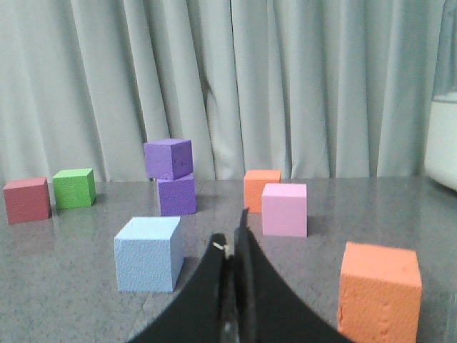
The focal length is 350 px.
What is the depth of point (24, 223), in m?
0.59
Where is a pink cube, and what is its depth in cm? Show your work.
Position in the image: (284, 203)
Edge pixels: (284, 184), (284, 235)
Apparent span = 235 - 184 = 51 px
True span ≈ 7.6 cm
Depth = focal length × true span / apparent span = 350 × 7.6 / 51 = 52.2 cm
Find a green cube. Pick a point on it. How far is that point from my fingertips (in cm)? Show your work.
Where the fingertips would meet: at (235, 259), depth ≈ 11.7 cm
Green cube: at (73, 184), depth ≈ 64.2 cm
Forward = object depth - fingertip depth = 64.2 - 11.7 = 52.5 cm
Right of the fingertips ≈ -27.9 cm
Down from the fingertips ≈ 0.6 cm
Distance = √(forward² + right² + down²) = √(52.5² + (-27.9)² + 0.6²) = 59.5 cm
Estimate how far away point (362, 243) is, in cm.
46.6
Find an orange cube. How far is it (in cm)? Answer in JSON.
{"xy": [381, 282], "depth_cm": 27.2}
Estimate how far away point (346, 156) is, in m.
0.77
